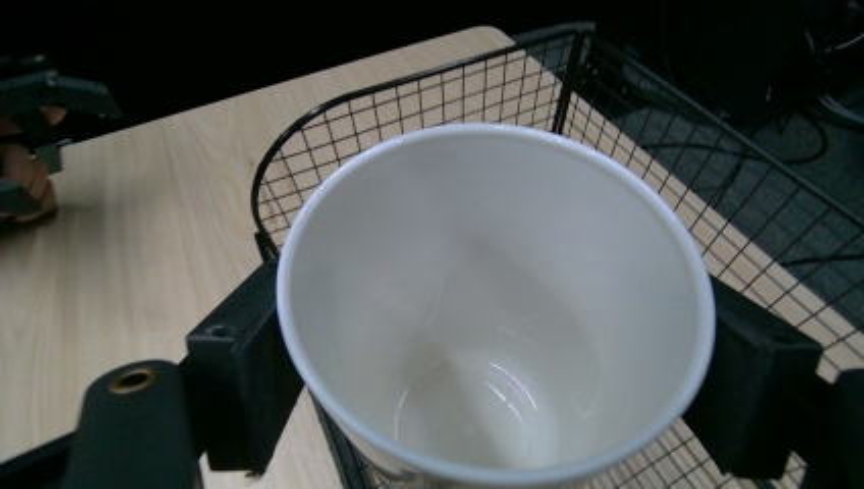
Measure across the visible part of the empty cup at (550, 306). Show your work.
Physical size: about 6.3 cm
Edges: (278, 306), (714, 306)
Size in the image = 714 - 278 = 436 px
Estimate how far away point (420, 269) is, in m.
0.105
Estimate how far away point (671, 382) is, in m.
0.066
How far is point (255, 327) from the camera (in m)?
0.066
